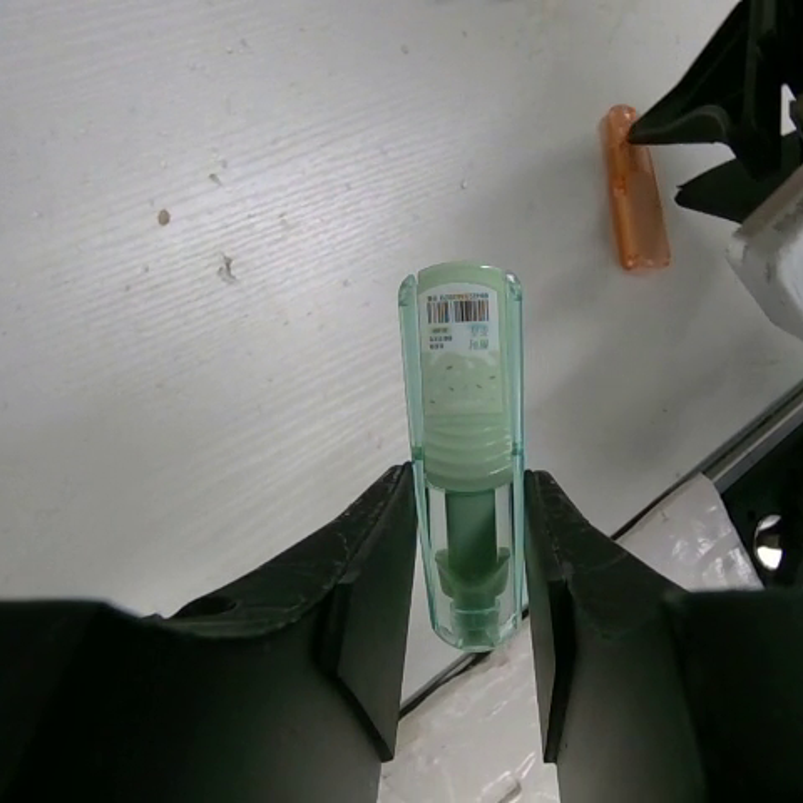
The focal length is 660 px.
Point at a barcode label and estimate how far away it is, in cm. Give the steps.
Pixel: (459, 318)
Endpoints: (420, 319), (499, 319)
Apparent span = 499 - 420 = 79 px
Actual span: about 1.6 cm
Depth = focal length * actual span / apparent span = 660 * 1.6 / 79 = 13.4 cm
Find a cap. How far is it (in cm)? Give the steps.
Pixel: (634, 188)
Endpoints: (619, 106), (646, 270)
Apparent span = sqrt((646 - 619)^2 + (270 - 106)^2) = 166 px
Actual span: about 8.5 cm
Depth = focal length * actual span / apparent span = 660 * 8.5 / 166 = 33.8 cm
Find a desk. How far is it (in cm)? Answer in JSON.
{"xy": [206, 335], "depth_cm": 24.1}
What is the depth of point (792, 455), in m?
0.362
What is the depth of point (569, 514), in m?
0.111
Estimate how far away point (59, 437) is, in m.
0.218
